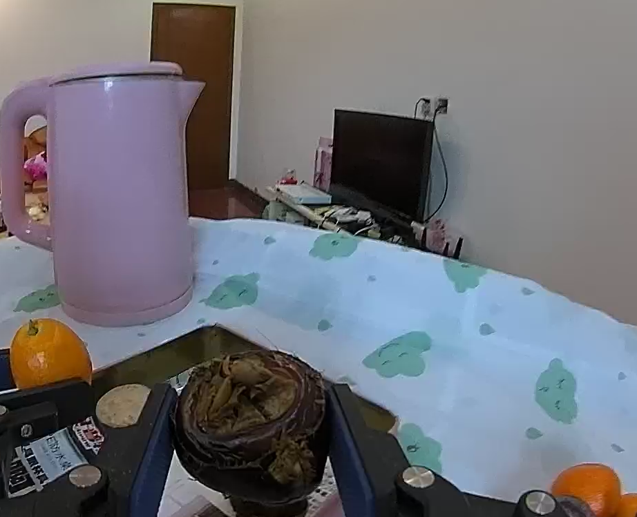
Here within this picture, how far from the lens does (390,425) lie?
20.7 centimetres

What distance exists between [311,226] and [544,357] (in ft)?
5.91

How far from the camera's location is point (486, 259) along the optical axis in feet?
5.28

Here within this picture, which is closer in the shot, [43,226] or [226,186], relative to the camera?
[43,226]

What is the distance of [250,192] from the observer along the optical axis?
4.00m

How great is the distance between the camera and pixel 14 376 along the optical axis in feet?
0.43

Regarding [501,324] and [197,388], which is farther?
[501,324]

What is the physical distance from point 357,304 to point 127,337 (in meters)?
0.21

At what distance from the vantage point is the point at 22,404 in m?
0.11

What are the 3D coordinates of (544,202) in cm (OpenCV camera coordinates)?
(80.6, -20.4, 134.8)

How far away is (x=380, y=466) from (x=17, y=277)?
45.1 cm

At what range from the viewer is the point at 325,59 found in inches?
102.40

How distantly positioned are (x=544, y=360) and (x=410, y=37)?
6.388 feet

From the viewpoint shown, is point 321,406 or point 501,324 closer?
point 321,406

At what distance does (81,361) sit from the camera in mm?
144

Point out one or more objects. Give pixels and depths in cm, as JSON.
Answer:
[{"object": "dark mangosteen", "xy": [251, 435], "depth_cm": 9.3}]

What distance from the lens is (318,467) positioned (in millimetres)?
97

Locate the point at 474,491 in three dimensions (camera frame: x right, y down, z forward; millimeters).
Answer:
(99, 135, 215)
